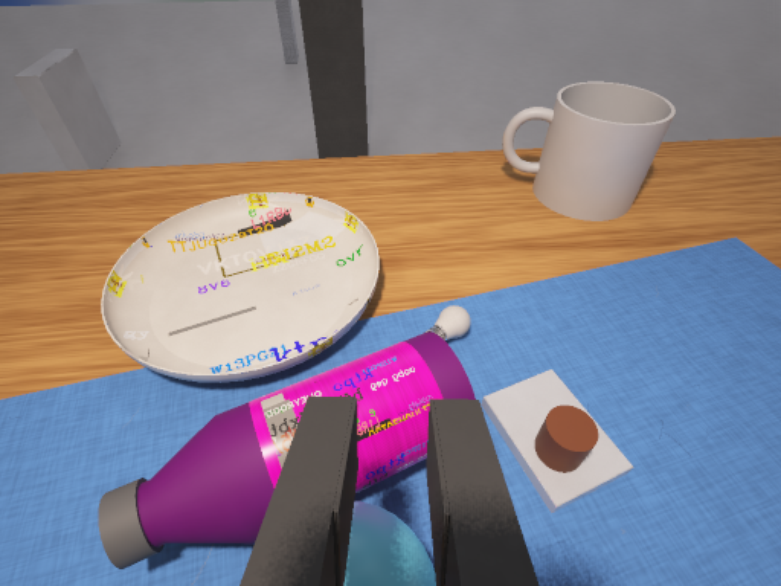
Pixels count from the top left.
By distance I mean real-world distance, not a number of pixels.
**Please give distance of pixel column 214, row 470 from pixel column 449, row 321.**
0.152 m

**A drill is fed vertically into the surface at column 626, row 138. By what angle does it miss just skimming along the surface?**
0 degrees

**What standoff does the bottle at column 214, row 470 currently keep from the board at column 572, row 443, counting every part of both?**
0.021 m

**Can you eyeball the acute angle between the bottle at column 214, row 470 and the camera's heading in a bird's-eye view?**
64 degrees

